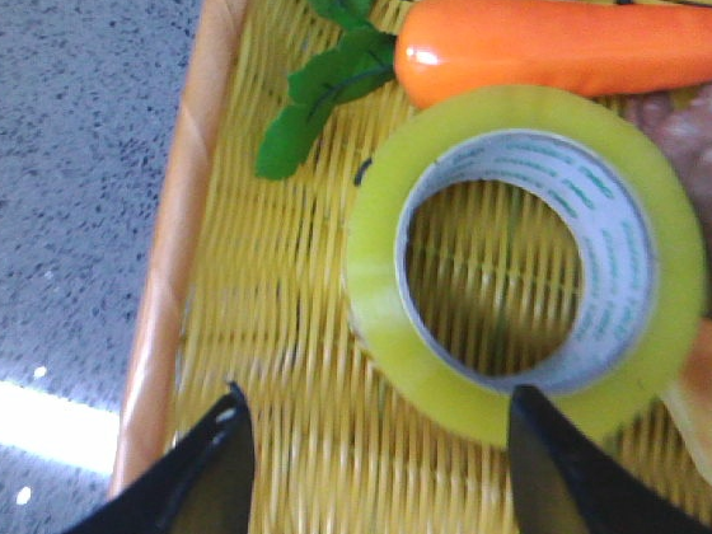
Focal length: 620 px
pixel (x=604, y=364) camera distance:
18.7 cm
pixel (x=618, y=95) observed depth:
23.5 cm
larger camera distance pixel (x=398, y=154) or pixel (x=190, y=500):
pixel (x=398, y=154)
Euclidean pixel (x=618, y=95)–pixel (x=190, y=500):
21.7 cm
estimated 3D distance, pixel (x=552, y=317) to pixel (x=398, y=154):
8.9 cm
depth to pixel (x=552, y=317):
22.9 cm
